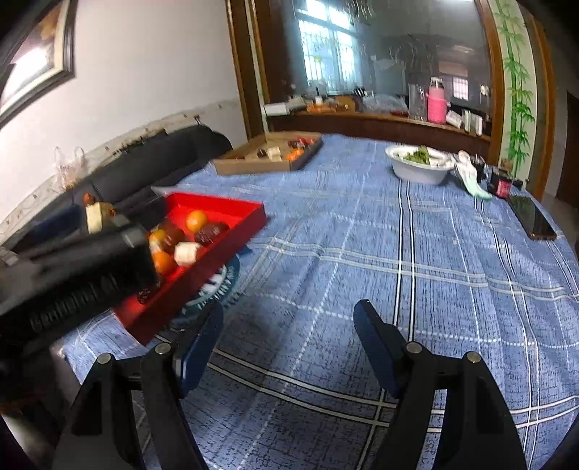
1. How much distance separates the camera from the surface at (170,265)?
24.2 cm.
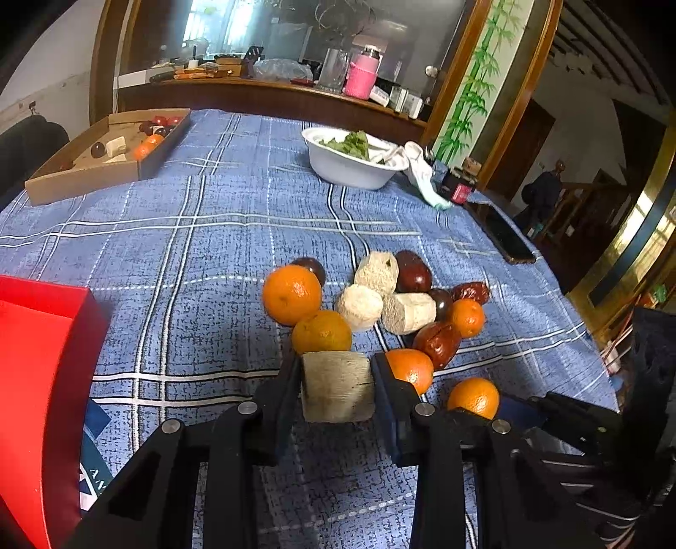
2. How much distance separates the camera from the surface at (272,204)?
24.8 cm.
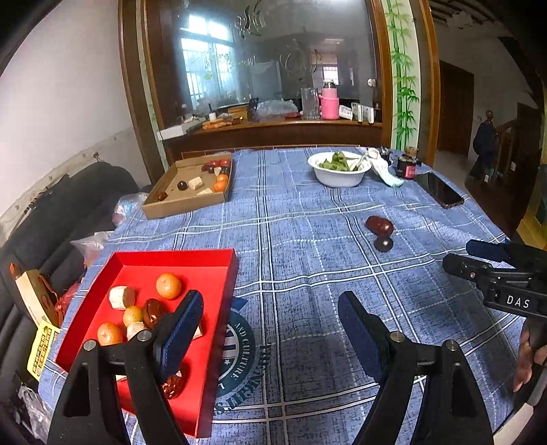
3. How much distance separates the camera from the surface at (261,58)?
76.7 cm.
